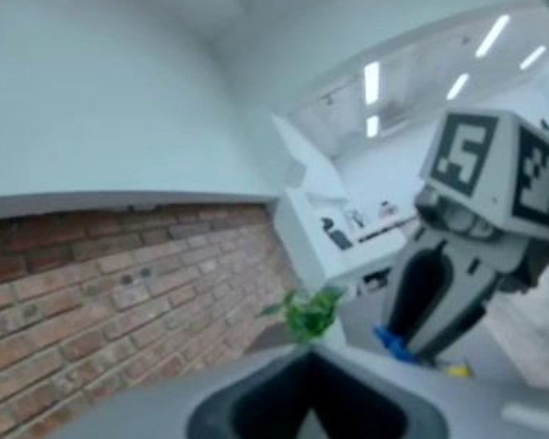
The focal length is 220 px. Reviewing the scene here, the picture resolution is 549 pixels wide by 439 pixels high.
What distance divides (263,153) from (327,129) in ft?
11.837

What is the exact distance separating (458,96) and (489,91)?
3.252ft

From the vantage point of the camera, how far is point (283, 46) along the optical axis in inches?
62.40

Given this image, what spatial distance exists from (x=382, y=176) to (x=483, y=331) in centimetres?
647.6

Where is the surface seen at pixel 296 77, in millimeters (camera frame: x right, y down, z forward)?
(147, -1126, 1568)

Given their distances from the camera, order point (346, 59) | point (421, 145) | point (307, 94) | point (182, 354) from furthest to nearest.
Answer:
point (421, 145)
point (307, 94)
point (346, 59)
point (182, 354)

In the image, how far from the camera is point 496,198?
0.256 feet

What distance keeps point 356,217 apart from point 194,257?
3.578m

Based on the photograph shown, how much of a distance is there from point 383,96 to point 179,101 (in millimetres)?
4501

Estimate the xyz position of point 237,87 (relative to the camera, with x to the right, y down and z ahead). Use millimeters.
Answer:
(-341, -1145, 1771)

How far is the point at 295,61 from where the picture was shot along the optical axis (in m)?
1.558

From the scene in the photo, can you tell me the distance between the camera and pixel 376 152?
595.7 centimetres

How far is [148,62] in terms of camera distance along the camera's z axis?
923 millimetres

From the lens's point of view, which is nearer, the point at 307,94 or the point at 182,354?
the point at 182,354

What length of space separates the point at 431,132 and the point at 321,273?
21.003ft

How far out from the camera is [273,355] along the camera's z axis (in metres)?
0.090

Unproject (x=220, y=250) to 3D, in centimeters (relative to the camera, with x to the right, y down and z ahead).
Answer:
(-25.5, 14.3, 101.5)

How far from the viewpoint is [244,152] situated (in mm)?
1442

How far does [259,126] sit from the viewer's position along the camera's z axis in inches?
63.68

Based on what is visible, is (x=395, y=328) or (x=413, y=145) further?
(x=413, y=145)

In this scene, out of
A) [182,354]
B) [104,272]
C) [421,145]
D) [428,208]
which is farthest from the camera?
[421,145]

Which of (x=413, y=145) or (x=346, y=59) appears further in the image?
(x=413, y=145)

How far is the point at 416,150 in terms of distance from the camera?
5482 mm
